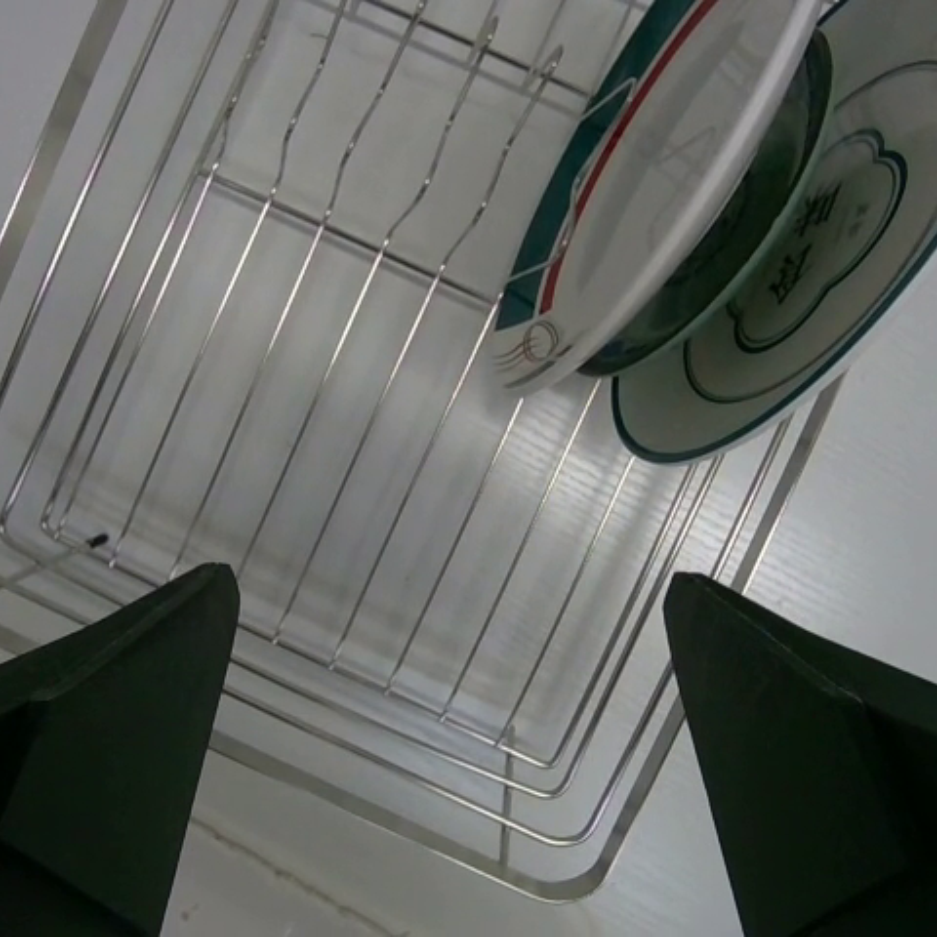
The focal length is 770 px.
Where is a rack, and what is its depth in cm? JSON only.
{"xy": [217, 360], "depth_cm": 39.5}
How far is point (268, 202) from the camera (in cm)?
39.0
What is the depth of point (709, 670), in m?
0.123
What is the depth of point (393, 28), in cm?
38.8
